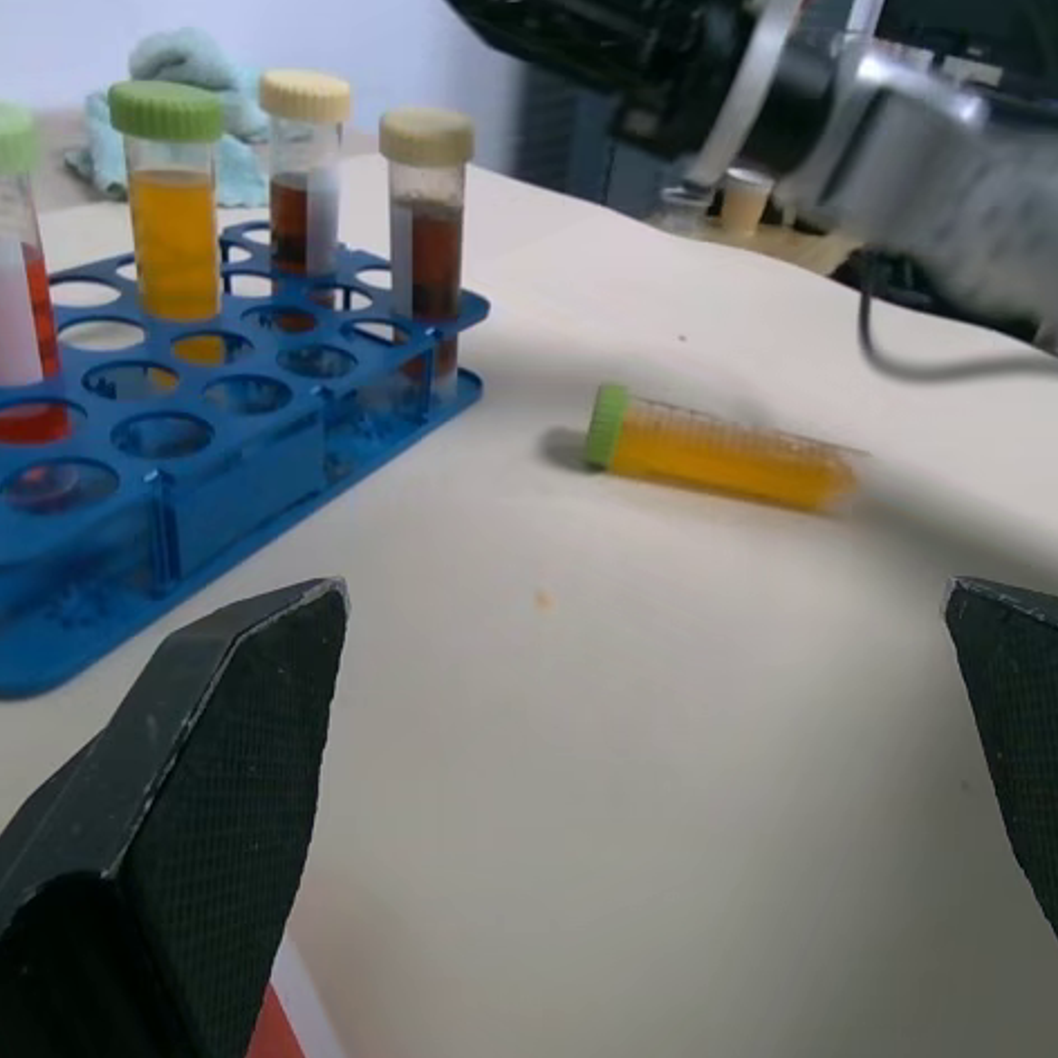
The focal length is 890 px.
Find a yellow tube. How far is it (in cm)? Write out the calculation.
Position in the image: (722, 456)
Opposite edges: (590, 423), (848, 494)
Apparent size = √((848 − 590)² + (494 − 423)²) = 268 px
Physical size ≈ 11.0 cm
Depth = focal length × physical size ÷ apparent size = 890 × 11.0 ÷ 268 = 36.5 cm
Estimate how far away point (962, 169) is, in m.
0.287
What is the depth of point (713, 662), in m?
0.280
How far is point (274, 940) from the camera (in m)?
0.079
